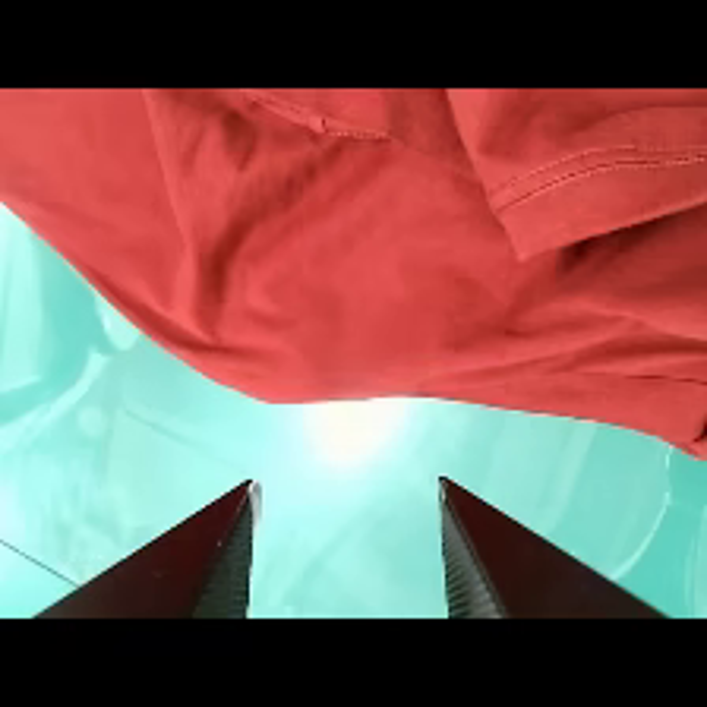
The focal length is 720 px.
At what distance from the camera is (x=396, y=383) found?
370mm

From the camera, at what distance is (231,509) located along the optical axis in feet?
0.483

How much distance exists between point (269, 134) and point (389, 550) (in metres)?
0.239

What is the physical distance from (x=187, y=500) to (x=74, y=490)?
97mm

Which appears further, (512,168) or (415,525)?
(415,525)

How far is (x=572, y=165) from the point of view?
26.2cm

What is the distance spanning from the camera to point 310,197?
376mm

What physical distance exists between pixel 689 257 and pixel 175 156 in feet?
0.877

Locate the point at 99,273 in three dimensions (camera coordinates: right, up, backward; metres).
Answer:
(-0.130, 0.075, -0.454)

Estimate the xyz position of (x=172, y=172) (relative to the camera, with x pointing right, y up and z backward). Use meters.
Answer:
(-0.077, 0.126, -0.412)

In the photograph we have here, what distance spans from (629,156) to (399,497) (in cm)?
21.6

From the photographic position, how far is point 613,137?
0.258 m

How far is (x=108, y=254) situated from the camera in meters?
0.450

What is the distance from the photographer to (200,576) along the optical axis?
0.402ft

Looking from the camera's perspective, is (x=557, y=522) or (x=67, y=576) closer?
(x=557, y=522)

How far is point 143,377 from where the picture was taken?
0.466 meters

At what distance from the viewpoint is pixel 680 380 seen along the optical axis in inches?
11.86

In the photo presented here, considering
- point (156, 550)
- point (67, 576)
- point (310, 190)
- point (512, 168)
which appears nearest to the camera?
point (156, 550)

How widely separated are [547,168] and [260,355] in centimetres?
19.3

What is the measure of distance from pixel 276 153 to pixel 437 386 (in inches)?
5.88

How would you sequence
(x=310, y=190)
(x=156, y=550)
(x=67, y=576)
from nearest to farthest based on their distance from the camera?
1. (x=156, y=550)
2. (x=310, y=190)
3. (x=67, y=576)

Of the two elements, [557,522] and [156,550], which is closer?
[156,550]

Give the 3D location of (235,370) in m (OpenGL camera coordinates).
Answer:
(-0.041, 0.013, -0.417)
